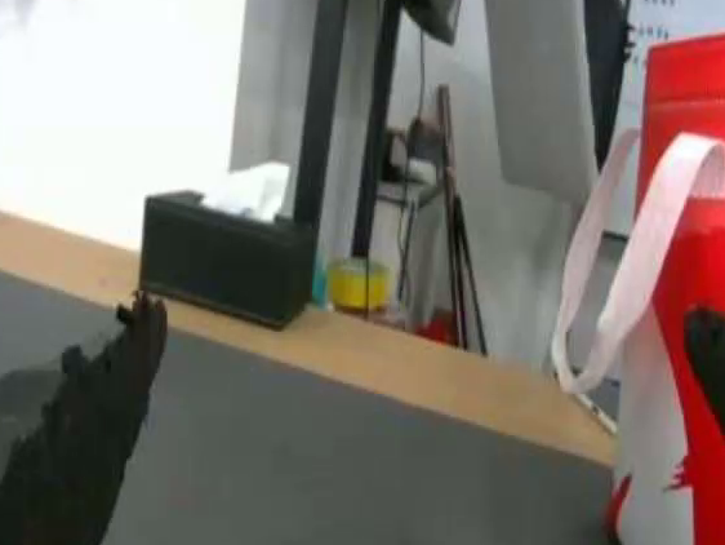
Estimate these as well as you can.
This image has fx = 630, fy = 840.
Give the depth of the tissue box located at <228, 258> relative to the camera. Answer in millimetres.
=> Seen from the camera, the tissue box located at <228, 258> lies at a depth of 771 mm.
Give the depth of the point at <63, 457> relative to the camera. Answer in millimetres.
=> Seen from the camera, the point at <63, 457> lies at a depth of 89 mm.
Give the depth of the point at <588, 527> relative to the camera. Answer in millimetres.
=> Seen from the camera, the point at <588, 527> lies at a depth of 511 mm.
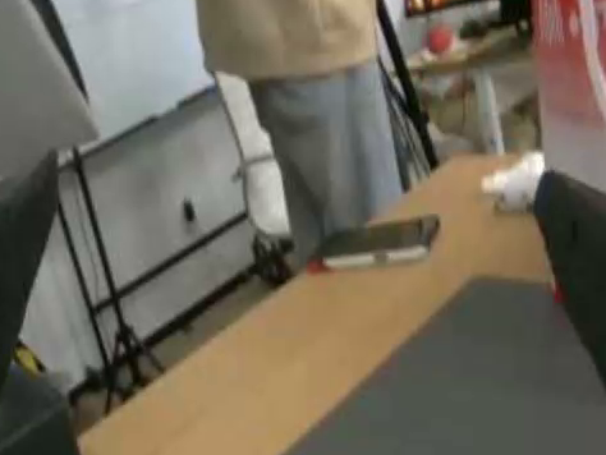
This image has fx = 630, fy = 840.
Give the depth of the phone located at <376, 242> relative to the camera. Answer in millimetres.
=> Seen from the camera, the phone located at <376, 242> lies at a depth of 795 mm.
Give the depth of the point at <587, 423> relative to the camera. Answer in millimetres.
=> Seen from the camera, the point at <587, 423> lies at a depth of 439 mm.
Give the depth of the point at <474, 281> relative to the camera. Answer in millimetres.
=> Seen from the camera, the point at <474, 281> lies at a depth of 650 mm.
